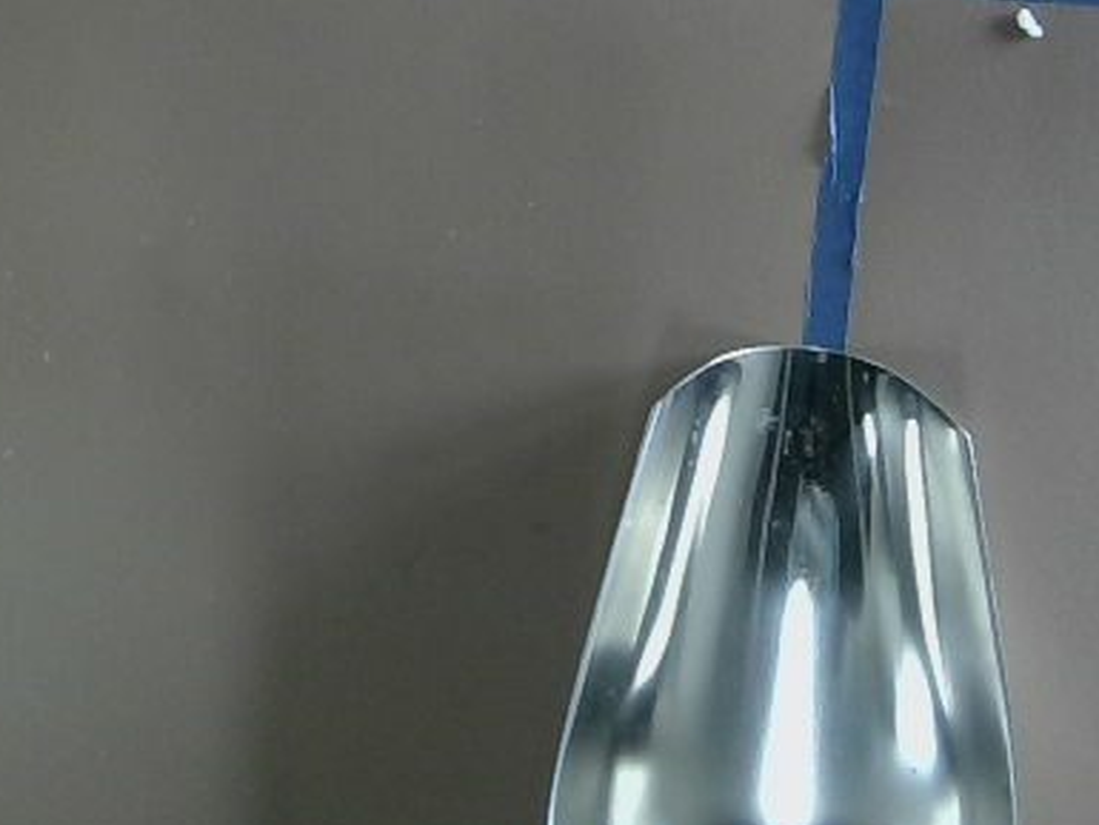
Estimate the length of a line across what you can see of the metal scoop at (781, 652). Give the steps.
Actual size ≈ 9.1 cm
Edges: (583, 652), (997, 652)
Size in pixels = 997 − 583 = 414 px
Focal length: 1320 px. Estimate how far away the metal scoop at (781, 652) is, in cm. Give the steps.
Distance = focal length × actual size / size in pixels = 1320 × 9.1 / 414 = 29.0 cm
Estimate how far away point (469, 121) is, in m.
0.310
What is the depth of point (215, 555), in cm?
31.9
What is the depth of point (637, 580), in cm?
29.0
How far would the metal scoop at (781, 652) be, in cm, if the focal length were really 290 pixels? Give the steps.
Distance = focal length × actual size / size in pixels = 290 × 9.1 / 414 = 6.4 cm
